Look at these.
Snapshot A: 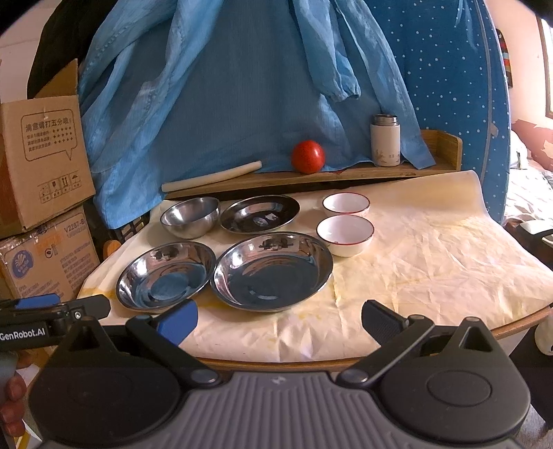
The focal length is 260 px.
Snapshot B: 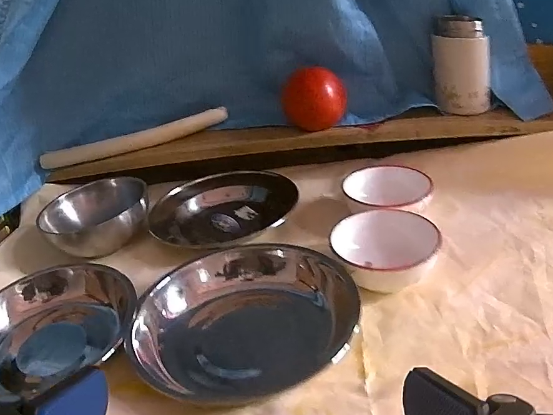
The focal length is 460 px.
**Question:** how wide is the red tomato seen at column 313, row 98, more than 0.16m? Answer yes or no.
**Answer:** No

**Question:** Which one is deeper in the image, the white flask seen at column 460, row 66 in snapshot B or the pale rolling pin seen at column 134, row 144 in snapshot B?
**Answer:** The pale rolling pin, it's more distant.

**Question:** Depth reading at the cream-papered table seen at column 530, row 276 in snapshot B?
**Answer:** 0.327m, roughly.

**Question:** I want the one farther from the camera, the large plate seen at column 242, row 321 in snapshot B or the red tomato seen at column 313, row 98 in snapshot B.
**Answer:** The red tomato is more distant.

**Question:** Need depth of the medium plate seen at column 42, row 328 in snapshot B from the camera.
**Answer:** Roughly 0.368m.

